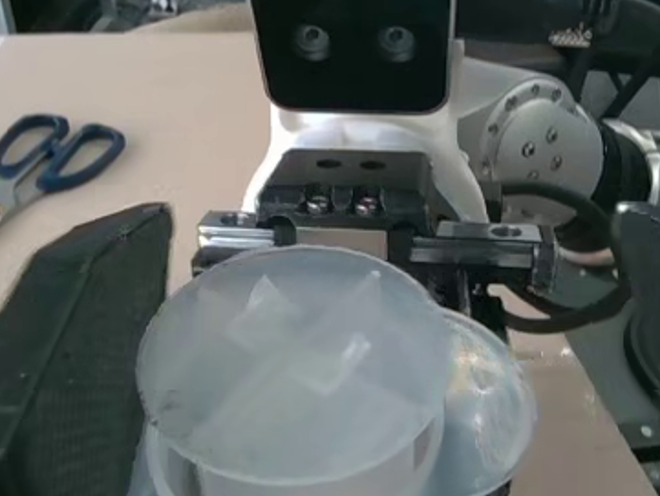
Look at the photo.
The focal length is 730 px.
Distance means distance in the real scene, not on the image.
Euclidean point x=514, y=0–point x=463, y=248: 2 inches
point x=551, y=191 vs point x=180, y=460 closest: point x=180, y=460
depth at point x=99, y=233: 3 inches
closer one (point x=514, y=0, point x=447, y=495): point x=447, y=495
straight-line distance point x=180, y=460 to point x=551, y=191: 9 inches
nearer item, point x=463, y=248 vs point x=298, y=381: point x=298, y=381
